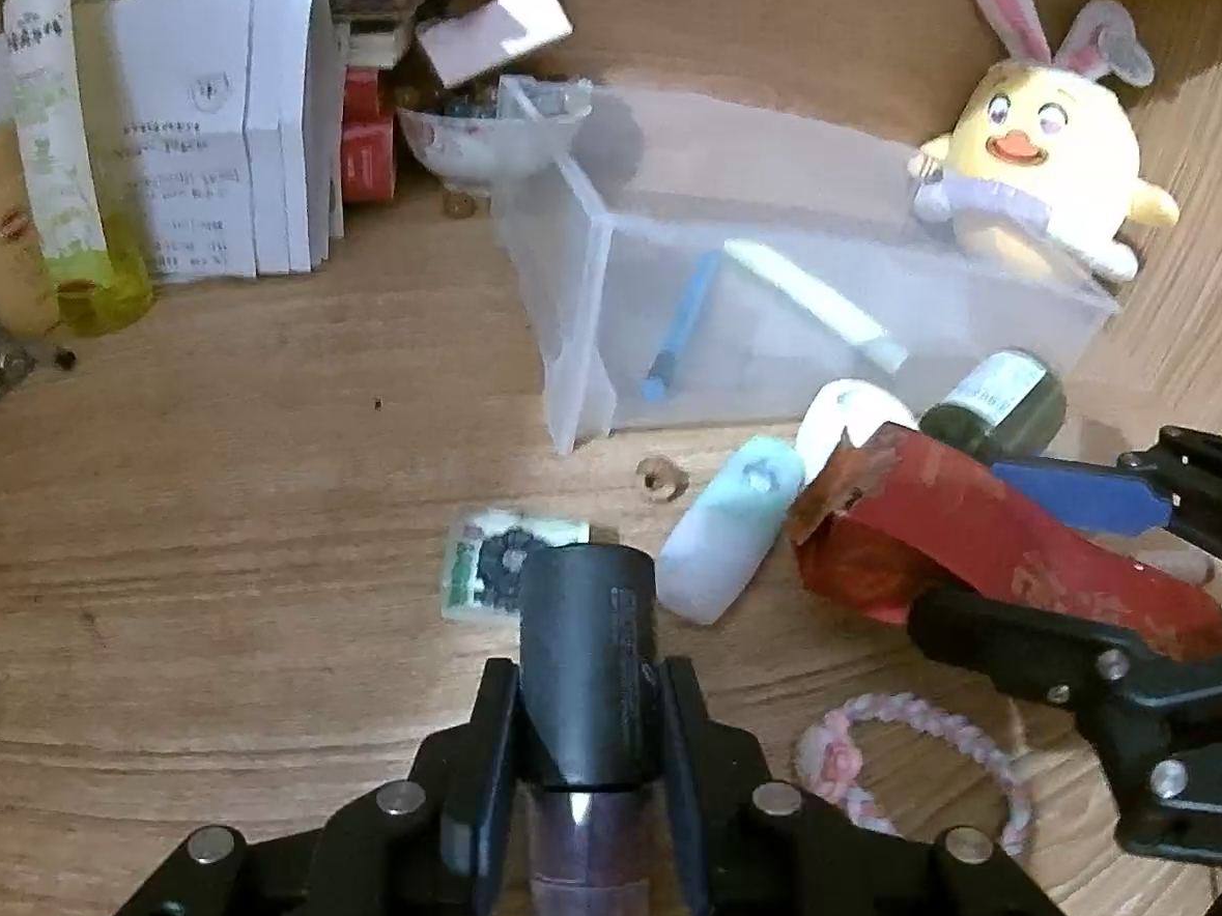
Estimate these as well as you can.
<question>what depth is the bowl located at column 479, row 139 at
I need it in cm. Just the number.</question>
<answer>26.5</answer>
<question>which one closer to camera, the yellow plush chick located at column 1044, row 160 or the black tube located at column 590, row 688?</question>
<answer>black tube</answer>
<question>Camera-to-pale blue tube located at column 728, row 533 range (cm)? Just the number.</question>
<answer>16.7</answer>
